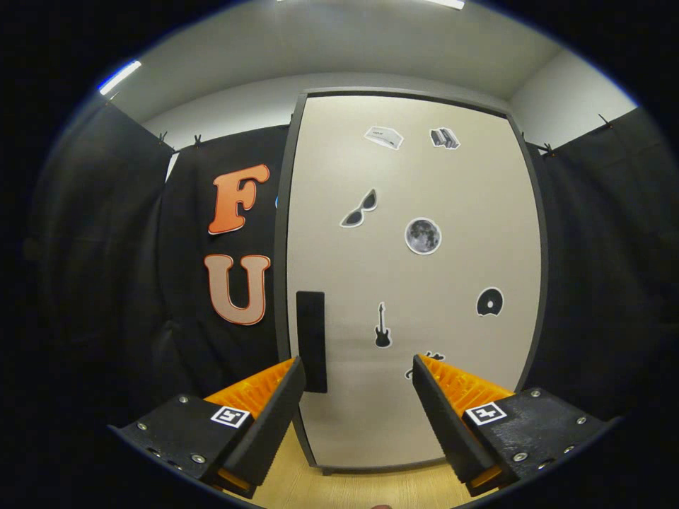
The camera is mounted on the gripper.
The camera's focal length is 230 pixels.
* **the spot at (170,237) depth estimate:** 0.973 m
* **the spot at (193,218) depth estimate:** 0.982 m
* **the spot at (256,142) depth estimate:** 0.971 m
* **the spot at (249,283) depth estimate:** 0.889 m
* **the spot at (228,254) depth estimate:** 0.930 m
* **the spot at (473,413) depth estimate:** 0.057 m
